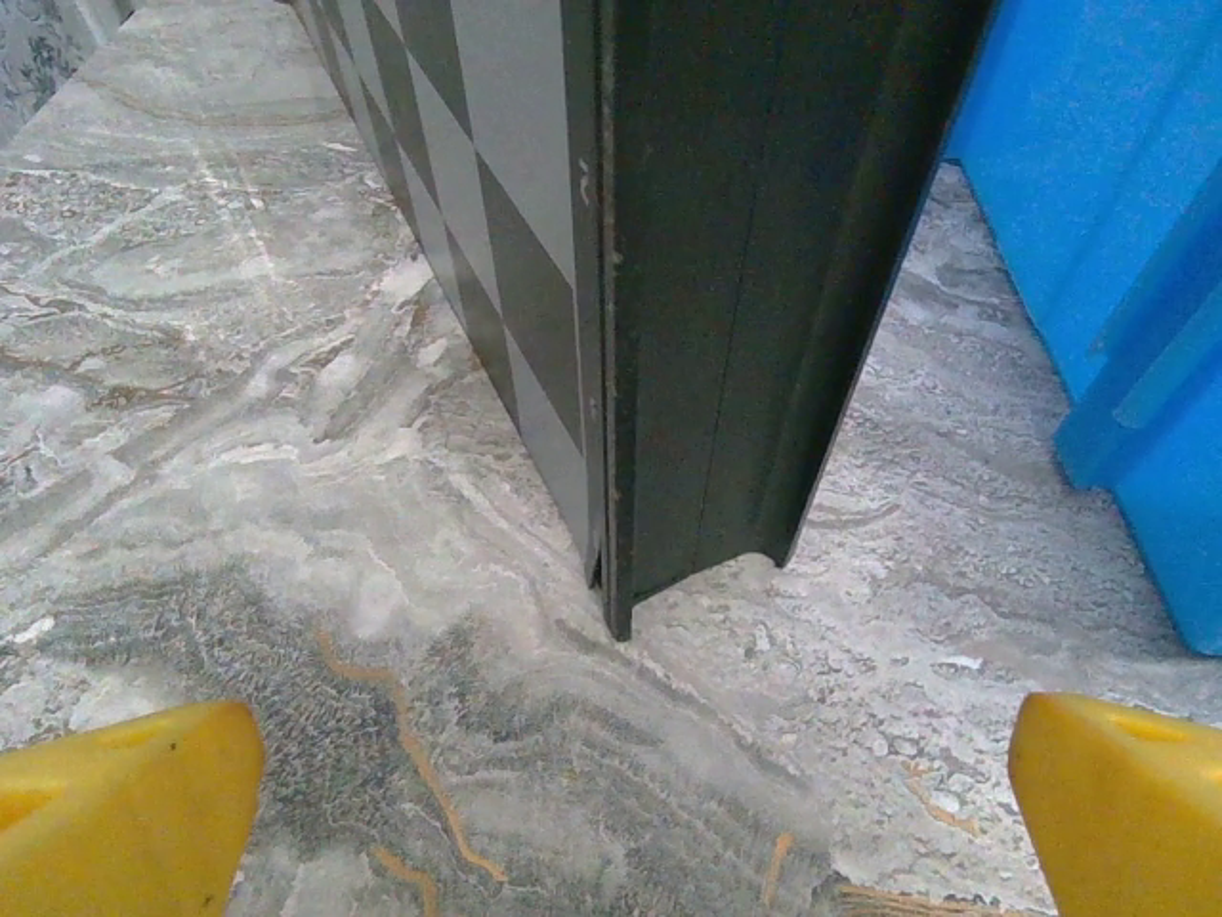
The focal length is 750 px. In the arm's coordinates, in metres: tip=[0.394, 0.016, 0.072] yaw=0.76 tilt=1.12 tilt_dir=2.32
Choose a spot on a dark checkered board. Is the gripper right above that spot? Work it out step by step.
Dark checkered board: pixel (726, 287)
Spot straight below the gripper: (626, 840)
Error right in the picture ≈ 0.012 m
Error up in the picture ≈ 0.046 m
Picture right, in the arm's axes = (cos(yaw), sin(yaw)) = (cos(0.76), sin(0.76)) = (0.725, 0.689)
Picture up, in the arm's axes = (-sin(yaw), cos(yaw)) = (-0.689, 0.725)
Move = error right × picture right + error up × picture up = 0.012 × (0.725, 0.689) + 0.046 × (-0.689, 0.725) = (-0.023, 0.042) m
Target = tip + move = (0.394, 0.016) + (-0.023, 0.042) = (0.371, 0.058) m
Distance to move = √((-0.023)² + 0.042²) = 0.048 m
Lined up (within 0.02 m)? 0.048 ≥ 0.02, so no
